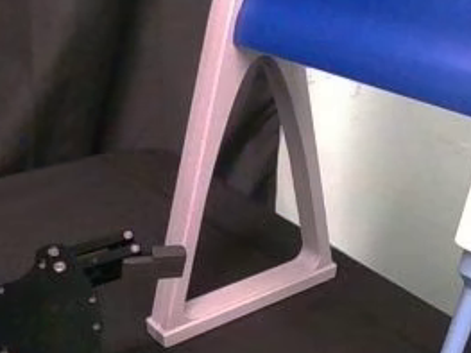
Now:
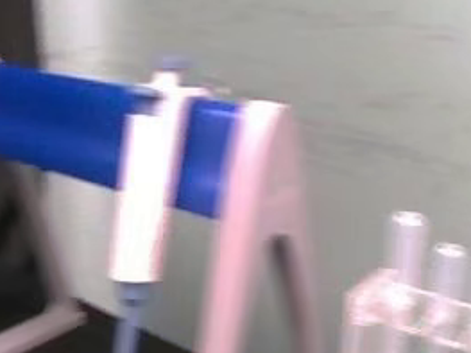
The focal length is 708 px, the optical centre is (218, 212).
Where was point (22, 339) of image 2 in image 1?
[265, 290]
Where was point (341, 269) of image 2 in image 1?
out of view
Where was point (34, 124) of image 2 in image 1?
[330, 13]
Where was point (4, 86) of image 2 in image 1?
out of view
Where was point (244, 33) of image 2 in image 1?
out of view
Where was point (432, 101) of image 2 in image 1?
out of view
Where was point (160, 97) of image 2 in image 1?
out of view
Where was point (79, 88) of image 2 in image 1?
out of view
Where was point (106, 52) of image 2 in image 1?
out of view
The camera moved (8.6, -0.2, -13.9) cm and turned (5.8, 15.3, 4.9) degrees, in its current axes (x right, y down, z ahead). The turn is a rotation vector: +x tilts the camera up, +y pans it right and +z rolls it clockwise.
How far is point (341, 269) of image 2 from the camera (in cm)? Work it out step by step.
Same point in image 1: out of view, so can't triangulate
Depth by eye ≈ 91.4 cm
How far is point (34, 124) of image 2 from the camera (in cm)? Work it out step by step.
Same point in image 1: (330, 13)
Lens distortion: small
Corrected for the turn = (330, 13) rotated by (-5.8, -15.3, -4.9) degrees = (125, 89)
Disparity in x = 125 - 34 = 91 px
Pixels from centre = 125 - 218 = -93 px
Depth = (focal length * move right - pixels from centre * move ahead) / disparity = (708 * 8.6 - (-93) * (-13.9)) / 91 = (6088.8 - 1292.7) / 91 = 4796.1 / 91 = 52.7 cm
